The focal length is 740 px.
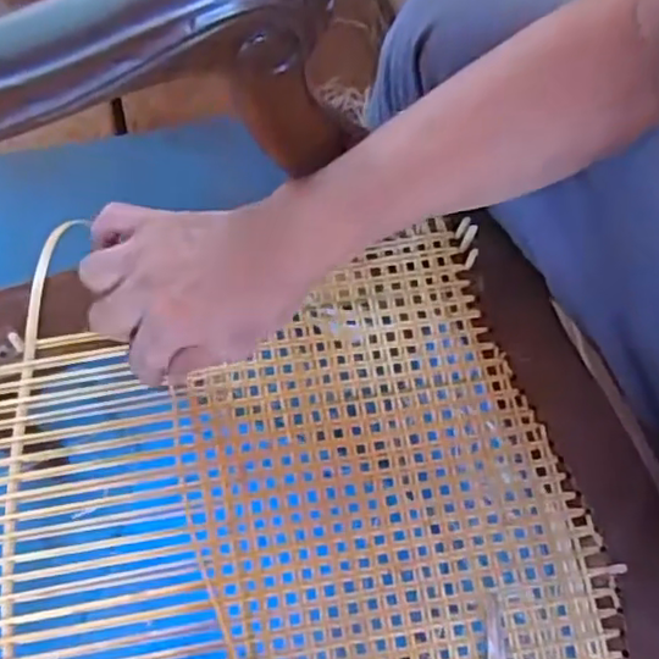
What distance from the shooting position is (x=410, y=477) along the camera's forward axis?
49.4 cm

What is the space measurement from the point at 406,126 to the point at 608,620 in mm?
331

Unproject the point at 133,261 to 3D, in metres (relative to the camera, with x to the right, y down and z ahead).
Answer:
(-0.114, -0.039, 0.427)

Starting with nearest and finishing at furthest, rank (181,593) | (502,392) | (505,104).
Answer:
(505,104) < (181,593) < (502,392)

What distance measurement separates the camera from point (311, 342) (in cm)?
52.2

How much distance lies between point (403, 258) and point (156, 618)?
300 millimetres

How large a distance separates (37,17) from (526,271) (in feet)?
1.206

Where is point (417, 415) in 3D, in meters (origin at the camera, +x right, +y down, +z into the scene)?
(0.060, 0.060, 0.510)

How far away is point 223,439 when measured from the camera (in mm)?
494

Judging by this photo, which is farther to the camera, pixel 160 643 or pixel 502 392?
pixel 502 392

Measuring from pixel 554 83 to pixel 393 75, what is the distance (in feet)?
0.537

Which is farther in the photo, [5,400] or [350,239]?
[5,400]

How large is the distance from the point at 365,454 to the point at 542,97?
0.243m

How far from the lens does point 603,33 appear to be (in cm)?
39.2

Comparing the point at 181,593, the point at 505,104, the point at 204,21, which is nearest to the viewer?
the point at 204,21

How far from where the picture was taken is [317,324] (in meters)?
0.526

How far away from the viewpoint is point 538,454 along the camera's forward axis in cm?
50.7

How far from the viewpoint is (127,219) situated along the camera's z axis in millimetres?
445

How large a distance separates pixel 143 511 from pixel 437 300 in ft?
0.826

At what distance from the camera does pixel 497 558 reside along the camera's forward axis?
1.573ft

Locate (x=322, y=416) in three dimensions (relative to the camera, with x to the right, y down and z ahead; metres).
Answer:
(-0.005, 0.061, 0.506)

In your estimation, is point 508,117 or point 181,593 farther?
point 181,593

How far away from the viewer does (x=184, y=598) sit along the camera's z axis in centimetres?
45.7
